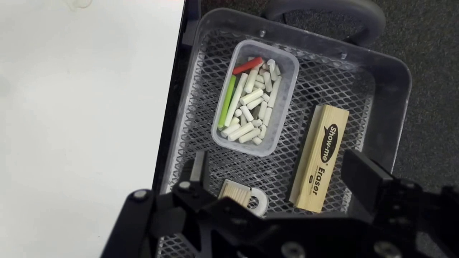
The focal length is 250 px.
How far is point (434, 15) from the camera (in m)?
1.10
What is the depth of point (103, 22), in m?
0.26
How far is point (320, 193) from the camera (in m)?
0.35
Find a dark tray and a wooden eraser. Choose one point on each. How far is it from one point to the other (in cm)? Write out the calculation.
Dark tray: pixel (389, 114), depth: about 35.0 cm
Wooden eraser: pixel (321, 161), depth: about 34.4 cm
Offset across the image: about 11.9 cm
Depth offset = 35.0 - 34.4 = 0.6 cm
Total distance = sqrt(offset across the image^2 + depth offset^2) = sqrt(11.9^2 + 0.6^2) = 11.9 cm
